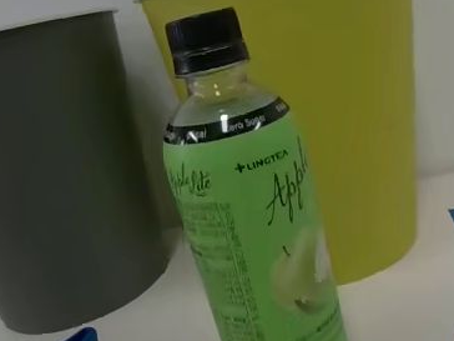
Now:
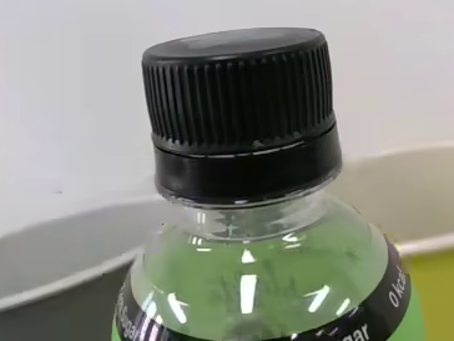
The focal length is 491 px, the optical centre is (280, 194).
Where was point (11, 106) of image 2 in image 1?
out of view
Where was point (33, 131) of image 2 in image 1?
out of view
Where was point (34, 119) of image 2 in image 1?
out of view
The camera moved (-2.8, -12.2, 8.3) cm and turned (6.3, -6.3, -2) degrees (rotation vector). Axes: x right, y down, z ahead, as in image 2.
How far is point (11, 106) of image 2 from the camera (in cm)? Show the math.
Match in image 1: out of view, so can't triangulate
Estimated depth ≈ 41.7 cm
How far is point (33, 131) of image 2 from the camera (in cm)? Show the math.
Match in image 1: out of view, so can't triangulate
Estimated depth ≈ 42.1 cm
